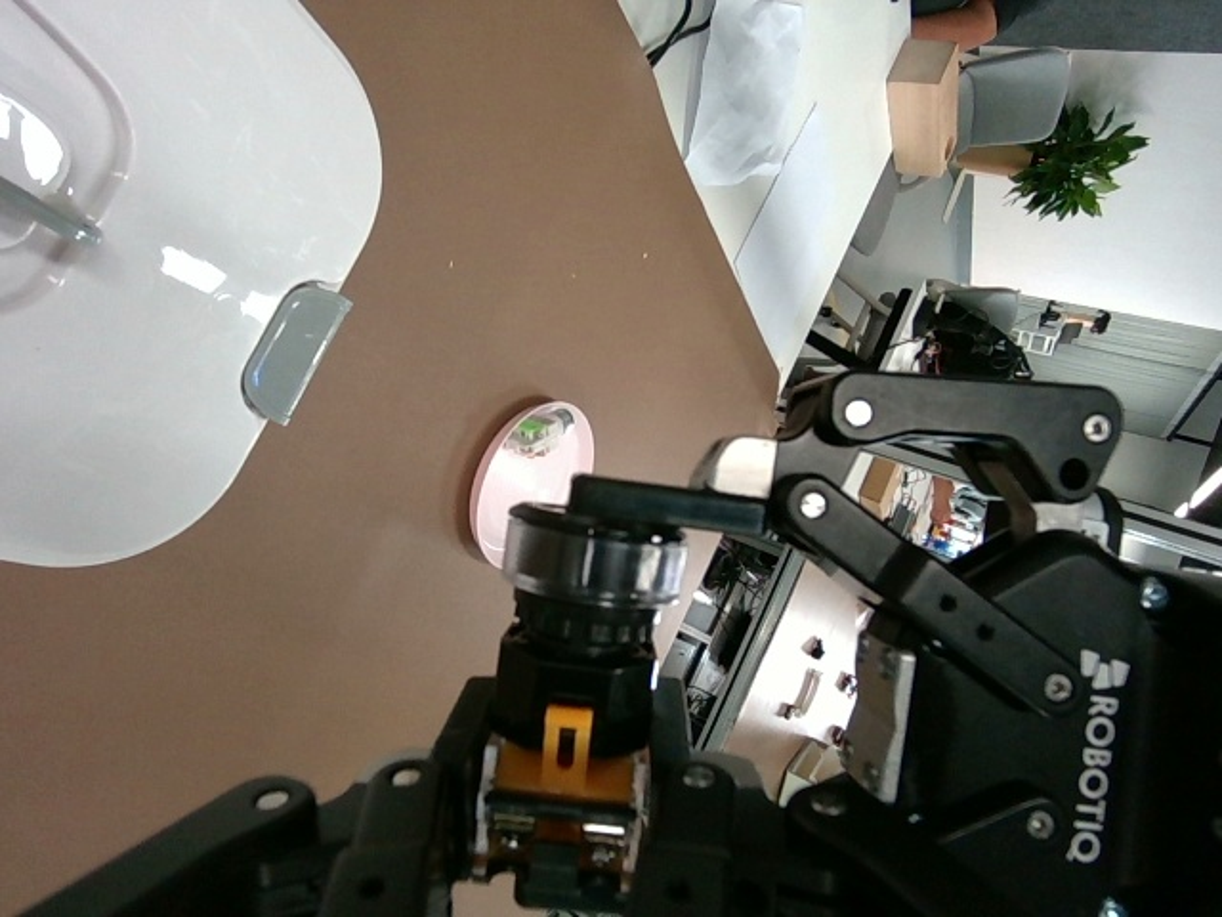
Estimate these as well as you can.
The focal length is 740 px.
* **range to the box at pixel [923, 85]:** 1.262 m
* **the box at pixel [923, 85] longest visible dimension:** 0.245 m
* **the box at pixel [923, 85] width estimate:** 0.129 m
